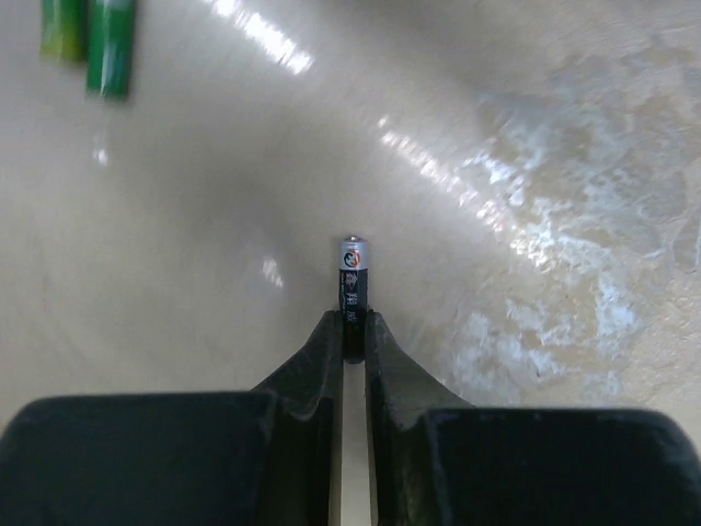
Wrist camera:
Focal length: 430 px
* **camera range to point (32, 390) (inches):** 6.1
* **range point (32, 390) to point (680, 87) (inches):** 9.8
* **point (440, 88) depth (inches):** 5.4
